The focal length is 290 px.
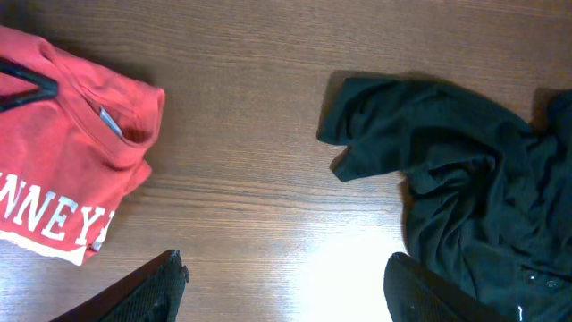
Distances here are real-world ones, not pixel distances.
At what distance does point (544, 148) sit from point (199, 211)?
1.520ft

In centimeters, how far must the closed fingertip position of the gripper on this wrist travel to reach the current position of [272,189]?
26.9

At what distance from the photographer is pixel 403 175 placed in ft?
1.264

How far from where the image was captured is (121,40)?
0.325 m

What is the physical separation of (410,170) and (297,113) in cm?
15.5

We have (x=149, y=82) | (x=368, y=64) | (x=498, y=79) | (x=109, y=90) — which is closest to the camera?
(x=109, y=90)

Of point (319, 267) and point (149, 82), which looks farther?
point (319, 267)

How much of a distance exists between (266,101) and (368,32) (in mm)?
155

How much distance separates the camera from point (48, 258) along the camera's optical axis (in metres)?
0.336

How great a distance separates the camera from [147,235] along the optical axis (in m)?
0.349

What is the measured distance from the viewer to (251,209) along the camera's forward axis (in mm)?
363

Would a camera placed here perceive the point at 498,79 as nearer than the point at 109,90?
No

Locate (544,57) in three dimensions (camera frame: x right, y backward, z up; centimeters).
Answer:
(36.3, -39.9, 14.3)

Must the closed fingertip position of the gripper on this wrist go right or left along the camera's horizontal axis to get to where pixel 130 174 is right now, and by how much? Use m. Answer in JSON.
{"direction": "left", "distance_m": 0.156}

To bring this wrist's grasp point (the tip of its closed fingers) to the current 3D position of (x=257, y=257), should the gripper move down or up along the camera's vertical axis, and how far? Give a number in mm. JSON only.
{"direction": "down", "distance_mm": 88}

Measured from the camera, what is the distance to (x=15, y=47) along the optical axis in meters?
0.256

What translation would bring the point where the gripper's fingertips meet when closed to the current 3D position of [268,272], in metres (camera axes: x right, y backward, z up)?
(-0.019, -0.279, -0.109)

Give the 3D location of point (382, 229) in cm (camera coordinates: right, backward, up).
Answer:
(13.2, -38.9, -9.3)

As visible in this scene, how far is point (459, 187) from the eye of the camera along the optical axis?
0.371 meters

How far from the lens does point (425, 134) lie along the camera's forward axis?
35.7 centimetres

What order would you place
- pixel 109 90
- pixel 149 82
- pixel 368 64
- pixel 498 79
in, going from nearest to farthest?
pixel 109 90
pixel 149 82
pixel 368 64
pixel 498 79

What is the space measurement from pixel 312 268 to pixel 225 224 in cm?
12.8

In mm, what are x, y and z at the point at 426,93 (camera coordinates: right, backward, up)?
(175, -353, 82)

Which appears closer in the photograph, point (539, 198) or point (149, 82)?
point (149, 82)

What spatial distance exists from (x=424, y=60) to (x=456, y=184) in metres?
0.166

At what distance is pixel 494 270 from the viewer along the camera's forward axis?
397 mm

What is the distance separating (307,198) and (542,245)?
360 mm
